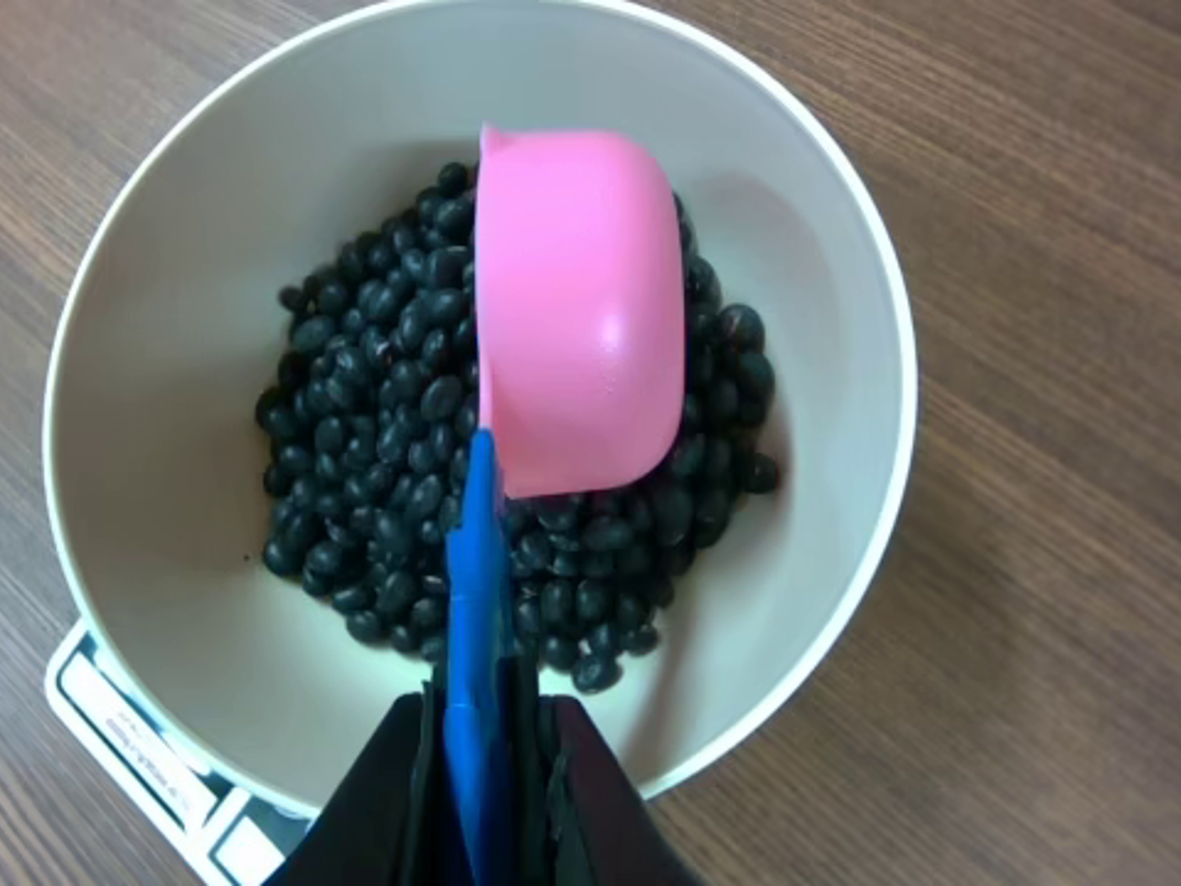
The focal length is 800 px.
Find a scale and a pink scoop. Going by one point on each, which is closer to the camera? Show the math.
Scale: pixel (234, 835), depth: about 22.3 cm
Pink scoop: pixel (579, 230), depth: about 14.5 cm
Depths: 14.5 < 22.3
Answer: pink scoop
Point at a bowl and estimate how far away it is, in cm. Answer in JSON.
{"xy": [306, 151], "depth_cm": 19.3}
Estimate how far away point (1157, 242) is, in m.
0.229
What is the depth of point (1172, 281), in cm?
22.6
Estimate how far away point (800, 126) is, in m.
0.147
